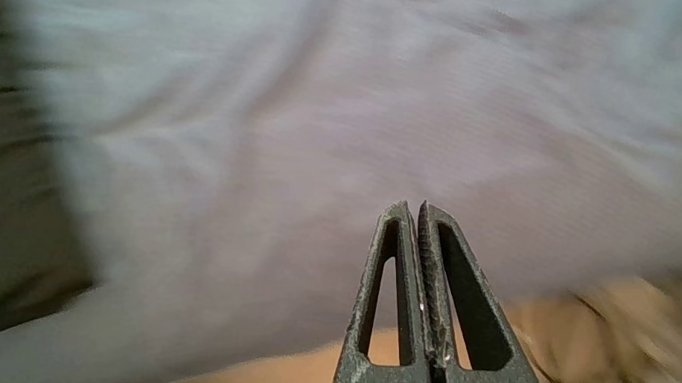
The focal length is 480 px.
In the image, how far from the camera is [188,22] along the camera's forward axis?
530 mm

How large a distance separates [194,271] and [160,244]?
0.128ft

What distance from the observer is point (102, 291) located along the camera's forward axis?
1.311 ft

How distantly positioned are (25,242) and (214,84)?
222 millimetres

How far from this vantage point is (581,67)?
0.555 metres

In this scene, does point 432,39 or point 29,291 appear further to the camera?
point 432,39

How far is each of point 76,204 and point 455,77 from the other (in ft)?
1.307

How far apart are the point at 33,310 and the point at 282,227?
0.199 meters

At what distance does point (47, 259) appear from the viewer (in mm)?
369

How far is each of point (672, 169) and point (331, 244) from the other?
0.377 meters

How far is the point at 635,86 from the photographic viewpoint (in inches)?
21.32

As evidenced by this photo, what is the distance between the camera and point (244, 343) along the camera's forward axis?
40.0 cm

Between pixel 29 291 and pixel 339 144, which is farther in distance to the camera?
pixel 339 144

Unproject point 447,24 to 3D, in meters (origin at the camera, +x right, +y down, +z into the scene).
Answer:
(0.125, -0.196, 0.570)

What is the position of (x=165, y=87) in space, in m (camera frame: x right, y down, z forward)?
(-0.173, -0.102, 0.490)

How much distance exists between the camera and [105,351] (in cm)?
38.3

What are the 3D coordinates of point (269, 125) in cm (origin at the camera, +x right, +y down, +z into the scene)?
(-7.1, -6.5, 48.3)

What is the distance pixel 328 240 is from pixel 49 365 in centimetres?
24.3

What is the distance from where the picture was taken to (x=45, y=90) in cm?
47.7

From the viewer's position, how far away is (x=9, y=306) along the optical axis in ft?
1.153
